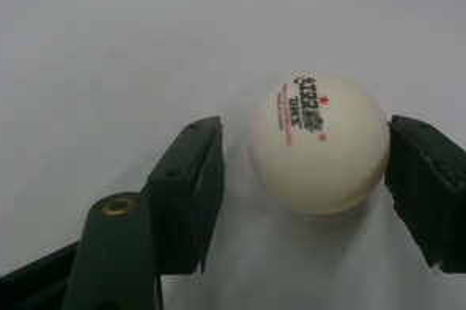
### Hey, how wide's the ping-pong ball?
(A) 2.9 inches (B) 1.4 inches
B

